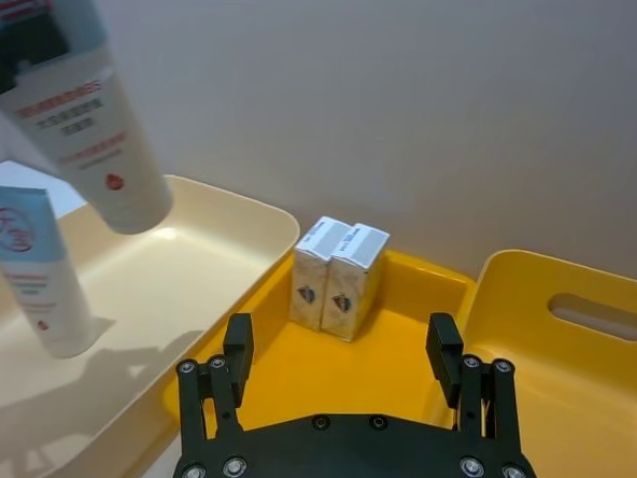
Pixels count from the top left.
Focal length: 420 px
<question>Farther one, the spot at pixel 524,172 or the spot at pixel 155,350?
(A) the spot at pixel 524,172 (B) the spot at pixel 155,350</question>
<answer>B</answer>
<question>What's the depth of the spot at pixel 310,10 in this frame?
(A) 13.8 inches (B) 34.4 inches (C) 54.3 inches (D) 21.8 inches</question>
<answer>A</answer>
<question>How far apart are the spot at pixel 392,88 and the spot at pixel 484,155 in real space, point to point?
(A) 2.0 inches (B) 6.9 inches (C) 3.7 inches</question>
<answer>C</answer>
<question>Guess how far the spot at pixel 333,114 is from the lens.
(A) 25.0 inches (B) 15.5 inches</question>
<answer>B</answer>
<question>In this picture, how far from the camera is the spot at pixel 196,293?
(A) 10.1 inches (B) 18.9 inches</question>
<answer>B</answer>
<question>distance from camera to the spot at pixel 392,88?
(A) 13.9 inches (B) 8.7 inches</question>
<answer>A</answer>
